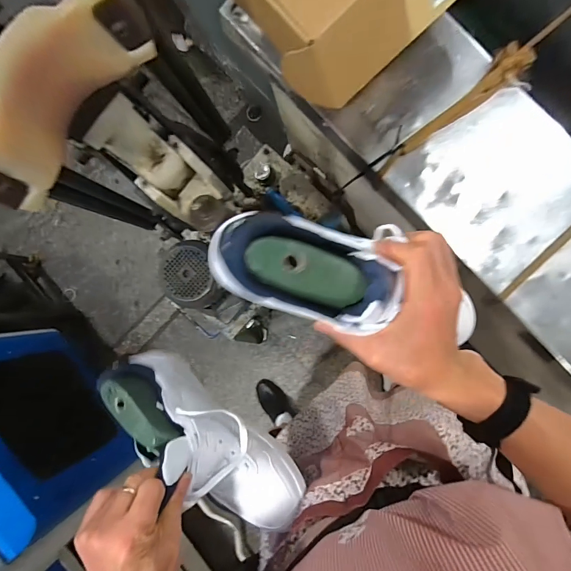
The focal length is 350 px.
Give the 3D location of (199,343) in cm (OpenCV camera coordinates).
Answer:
(-32.1, 22.6, 131.2)

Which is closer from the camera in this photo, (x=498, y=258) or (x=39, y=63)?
(x=39, y=63)

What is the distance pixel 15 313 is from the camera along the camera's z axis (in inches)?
54.76

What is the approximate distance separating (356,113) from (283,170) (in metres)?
0.459

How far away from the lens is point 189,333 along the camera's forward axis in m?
1.323

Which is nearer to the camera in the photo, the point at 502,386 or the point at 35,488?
the point at 502,386

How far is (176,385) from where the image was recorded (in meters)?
0.423

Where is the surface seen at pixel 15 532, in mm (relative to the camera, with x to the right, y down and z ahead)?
(-521, 480, 644)

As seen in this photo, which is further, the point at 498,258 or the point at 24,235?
the point at 24,235

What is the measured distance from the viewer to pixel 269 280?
272mm

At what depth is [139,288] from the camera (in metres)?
1.390

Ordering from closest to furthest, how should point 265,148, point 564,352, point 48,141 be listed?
point 48,141
point 564,352
point 265,148

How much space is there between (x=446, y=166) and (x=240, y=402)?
3.403ft

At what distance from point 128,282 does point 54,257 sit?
0.297 metres

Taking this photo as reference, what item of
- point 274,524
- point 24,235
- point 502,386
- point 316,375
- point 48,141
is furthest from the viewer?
point 24,235

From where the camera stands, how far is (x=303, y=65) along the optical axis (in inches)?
16.84

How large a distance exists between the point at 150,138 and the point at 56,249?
110.8 cm

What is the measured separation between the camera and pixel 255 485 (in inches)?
15.48

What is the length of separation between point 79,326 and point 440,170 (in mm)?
1426

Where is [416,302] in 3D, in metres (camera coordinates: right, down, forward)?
(0.103, 0.016, 0.276)

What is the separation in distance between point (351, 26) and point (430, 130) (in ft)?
0.736

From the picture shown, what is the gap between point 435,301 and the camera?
0.272 meters

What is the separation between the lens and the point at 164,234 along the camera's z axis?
2.317 feet
